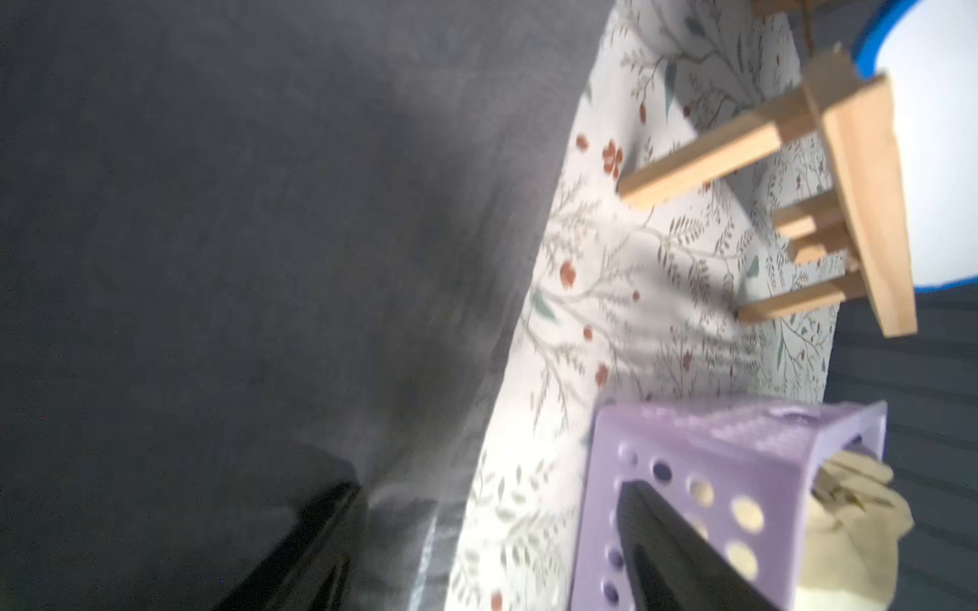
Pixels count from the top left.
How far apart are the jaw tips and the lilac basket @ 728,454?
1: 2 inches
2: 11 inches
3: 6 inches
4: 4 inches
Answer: 4
